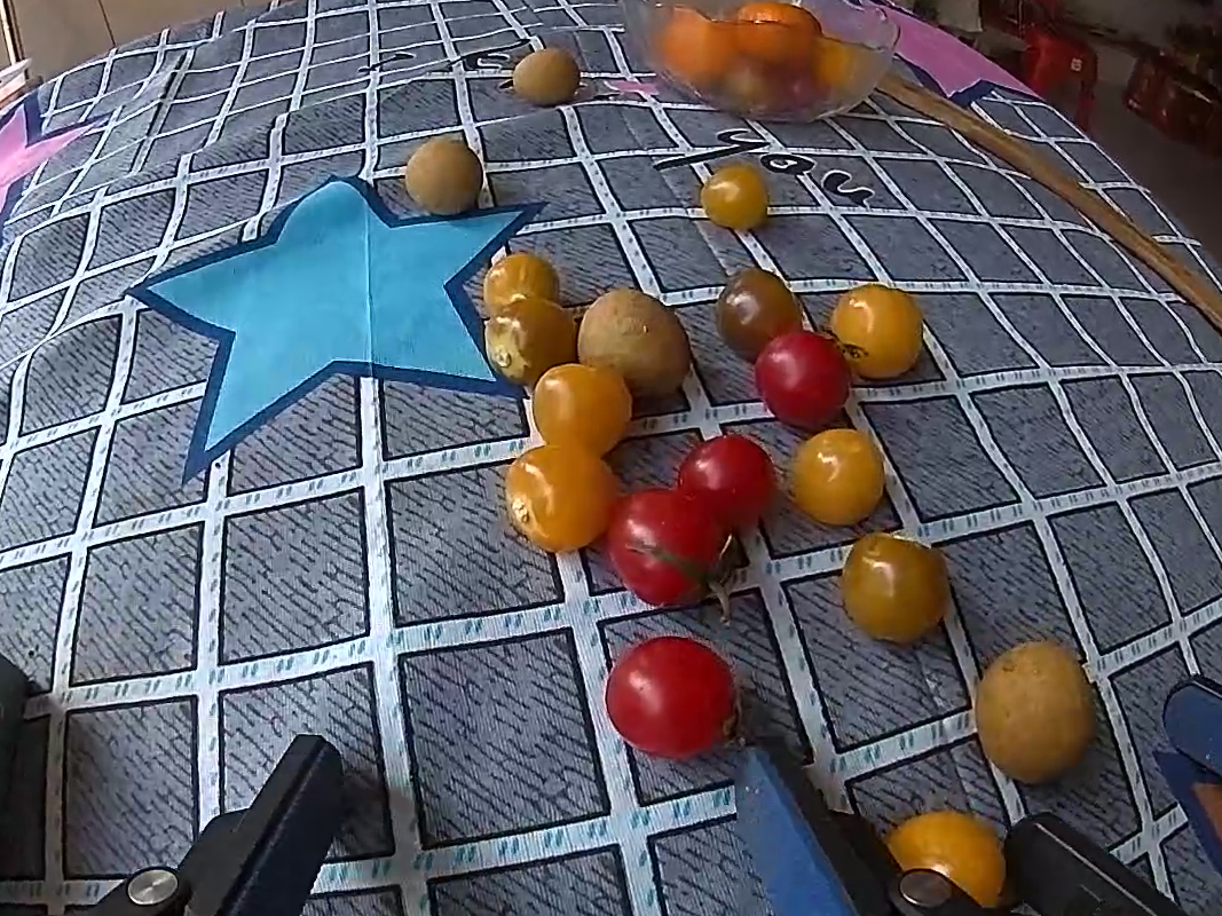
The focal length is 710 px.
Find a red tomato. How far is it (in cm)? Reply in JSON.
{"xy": [671, 696], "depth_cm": 11.4}
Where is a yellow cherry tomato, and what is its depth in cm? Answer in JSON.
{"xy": [582, 407], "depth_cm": 14.5}
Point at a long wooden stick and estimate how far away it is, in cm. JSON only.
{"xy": [963, 123], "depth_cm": 24.9}
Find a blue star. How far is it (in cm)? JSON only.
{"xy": [346, 287], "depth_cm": 19.2}
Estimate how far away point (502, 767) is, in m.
0.125
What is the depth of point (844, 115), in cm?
25.3
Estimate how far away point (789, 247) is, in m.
0.197
